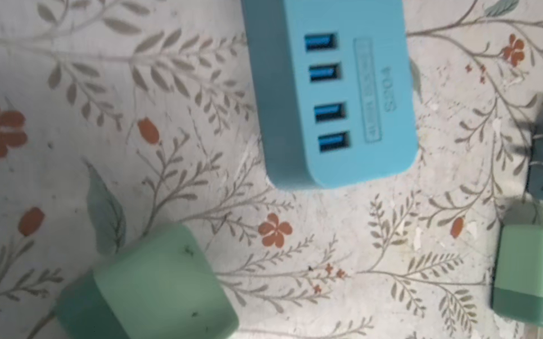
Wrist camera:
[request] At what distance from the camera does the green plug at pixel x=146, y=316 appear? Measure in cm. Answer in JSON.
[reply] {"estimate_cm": 10.8}
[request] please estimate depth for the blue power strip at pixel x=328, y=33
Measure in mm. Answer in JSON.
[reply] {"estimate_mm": 137}
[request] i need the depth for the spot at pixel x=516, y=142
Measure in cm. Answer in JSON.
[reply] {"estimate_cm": 22.1}
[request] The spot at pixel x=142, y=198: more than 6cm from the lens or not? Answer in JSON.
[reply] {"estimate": true}
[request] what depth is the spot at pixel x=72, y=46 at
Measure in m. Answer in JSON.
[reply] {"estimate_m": 0.127}
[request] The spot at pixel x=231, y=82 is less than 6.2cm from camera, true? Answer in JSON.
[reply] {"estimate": false}
